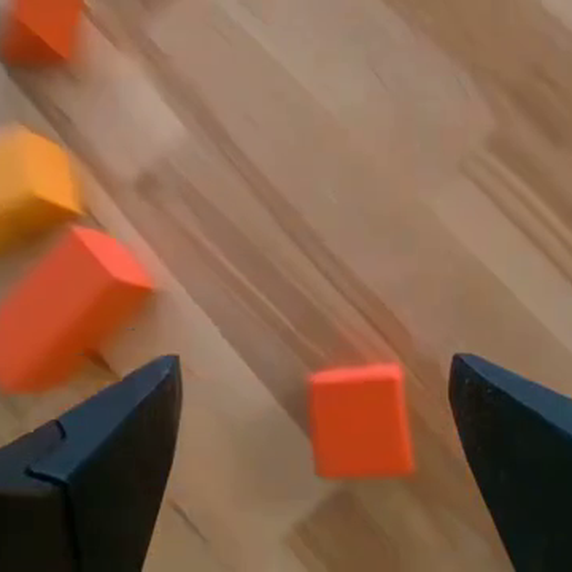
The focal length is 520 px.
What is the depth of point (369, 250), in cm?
18.7
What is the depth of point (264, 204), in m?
0.20
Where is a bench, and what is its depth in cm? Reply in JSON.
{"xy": [517, 175], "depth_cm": 17.8}
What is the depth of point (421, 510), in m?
0.17
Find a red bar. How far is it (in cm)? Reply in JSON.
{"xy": [59, 307], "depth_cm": 18.0}
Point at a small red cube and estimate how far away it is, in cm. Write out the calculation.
Position in the image: (359, 420)
Endpoints: (354, 364), (364, 477)
Size in the image = √((364 - 354)² + (477 - 364)²) = 113 px
True size ≈ 3.6 cm
Depth = focal length · true size / size in the image = 520 · 3.6 / 113 = 16.6 cm
